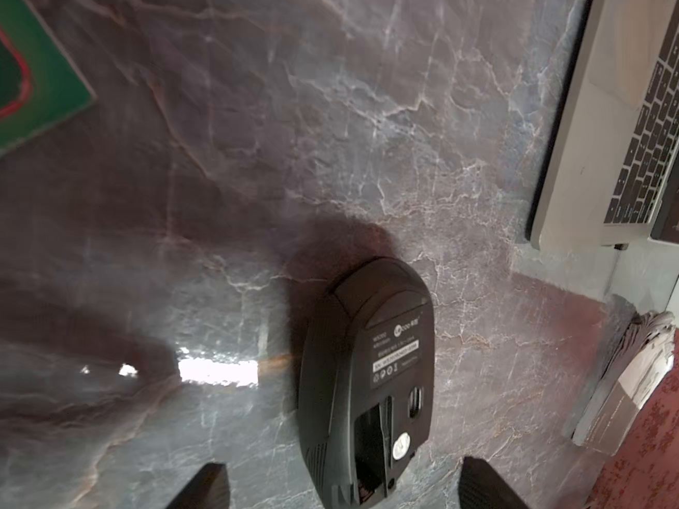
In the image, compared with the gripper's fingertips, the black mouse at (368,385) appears higher.
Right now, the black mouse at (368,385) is 2.8 centimetres from the gripper tips.
